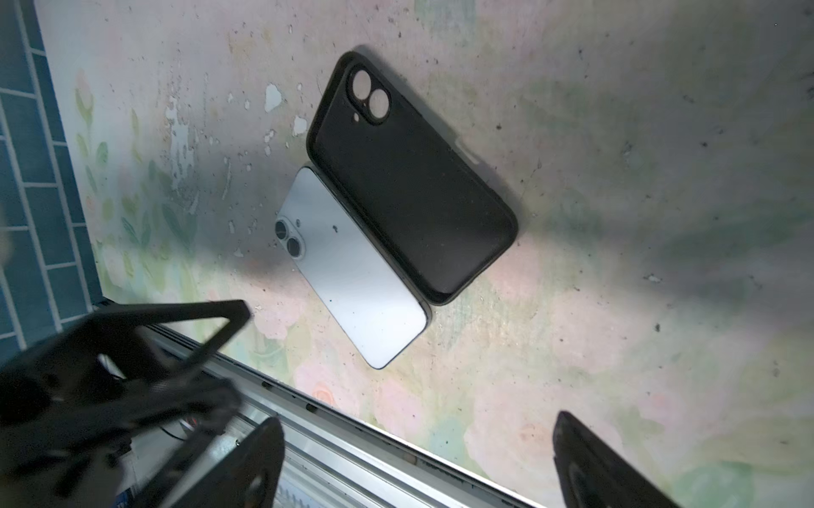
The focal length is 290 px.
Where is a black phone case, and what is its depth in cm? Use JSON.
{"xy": [433, 214], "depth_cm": 18.1}
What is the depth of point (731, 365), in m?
0.13
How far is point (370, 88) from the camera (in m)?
0.18
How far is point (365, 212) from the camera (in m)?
0.21
